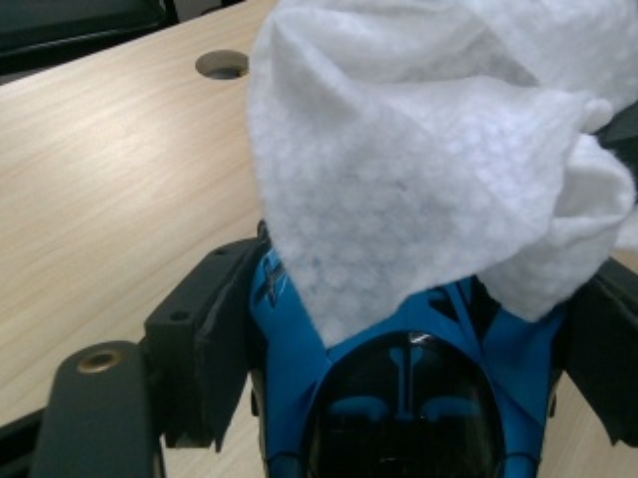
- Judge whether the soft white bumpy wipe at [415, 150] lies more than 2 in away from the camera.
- yep
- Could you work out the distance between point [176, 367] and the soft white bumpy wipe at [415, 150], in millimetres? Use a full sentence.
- distance from point [176, 367] to the soft white bumpy wipe at [415, 150] is roughly 51 mm
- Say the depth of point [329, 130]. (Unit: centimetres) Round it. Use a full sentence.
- From the viewpoint of this photo, point [329, 130] is 7 cm away.
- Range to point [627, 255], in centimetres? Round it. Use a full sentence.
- From the viewpoint of this photo, point [627, 255] is 27 cm away.
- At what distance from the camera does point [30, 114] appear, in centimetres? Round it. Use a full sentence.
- The z-distance from the camera to point [30, 114] is 34 cm.
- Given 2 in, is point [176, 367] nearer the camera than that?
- nope
